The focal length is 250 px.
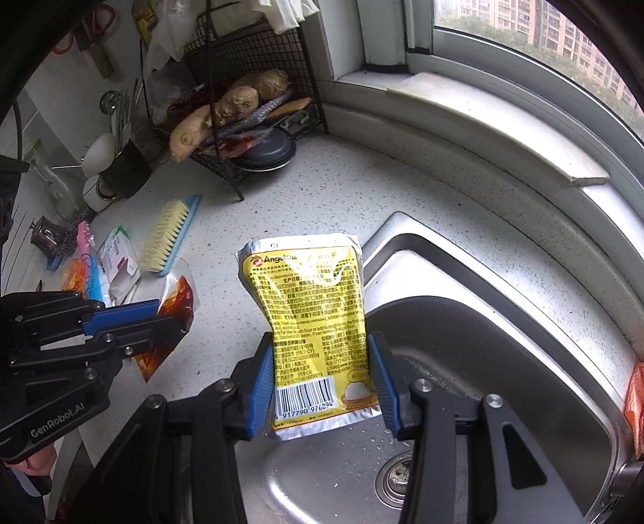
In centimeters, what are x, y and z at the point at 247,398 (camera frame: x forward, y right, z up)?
(6.8, -2.4, -4.0)

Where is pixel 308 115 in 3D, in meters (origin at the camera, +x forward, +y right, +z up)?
(0.274, -0.021, 0.212)

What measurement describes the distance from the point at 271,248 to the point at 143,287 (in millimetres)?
223

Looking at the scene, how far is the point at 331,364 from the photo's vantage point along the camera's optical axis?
0.336 ft

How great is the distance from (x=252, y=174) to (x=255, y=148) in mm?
55

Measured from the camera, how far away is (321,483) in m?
0.26

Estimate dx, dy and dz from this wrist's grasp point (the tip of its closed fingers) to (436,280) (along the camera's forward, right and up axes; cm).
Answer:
(6.0, 9.4, 3.2)

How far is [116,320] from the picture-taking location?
0.299ft

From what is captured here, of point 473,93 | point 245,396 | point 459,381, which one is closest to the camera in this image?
point 245,396

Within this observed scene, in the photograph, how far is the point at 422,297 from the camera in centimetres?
18.6

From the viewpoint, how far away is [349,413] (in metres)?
0.10

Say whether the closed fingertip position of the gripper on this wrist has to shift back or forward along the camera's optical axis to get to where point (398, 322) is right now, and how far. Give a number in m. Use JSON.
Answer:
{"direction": "forward", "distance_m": 0.080}

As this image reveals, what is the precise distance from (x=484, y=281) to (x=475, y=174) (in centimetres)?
10.3

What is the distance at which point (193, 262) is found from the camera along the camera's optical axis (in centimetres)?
23.2

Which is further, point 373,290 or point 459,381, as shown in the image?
point 459,381

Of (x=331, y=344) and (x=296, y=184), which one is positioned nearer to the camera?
(x=331, y=344)

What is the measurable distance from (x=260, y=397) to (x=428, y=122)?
24.7 cm

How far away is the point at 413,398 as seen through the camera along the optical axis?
0.225ft

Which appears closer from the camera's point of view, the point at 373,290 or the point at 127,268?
the point at 373,290

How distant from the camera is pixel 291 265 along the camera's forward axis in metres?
0.11

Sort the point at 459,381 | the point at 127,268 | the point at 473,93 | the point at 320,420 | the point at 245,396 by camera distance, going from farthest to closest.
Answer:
the point at 459,381, the point at 127,268, the point at 473,93, the point at 320,420, the point at 245,396

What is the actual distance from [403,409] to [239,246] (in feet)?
0.69

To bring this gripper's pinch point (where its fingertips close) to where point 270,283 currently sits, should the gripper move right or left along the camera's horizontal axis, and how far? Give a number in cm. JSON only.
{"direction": "left", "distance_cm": 2.5}

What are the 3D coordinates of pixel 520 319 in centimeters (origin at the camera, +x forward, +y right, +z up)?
(15.5, 16.9, -3.8)

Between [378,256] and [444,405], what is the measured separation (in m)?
0.15

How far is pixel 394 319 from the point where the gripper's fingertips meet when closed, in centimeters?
9.6

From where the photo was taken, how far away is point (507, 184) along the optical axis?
0.538 feet
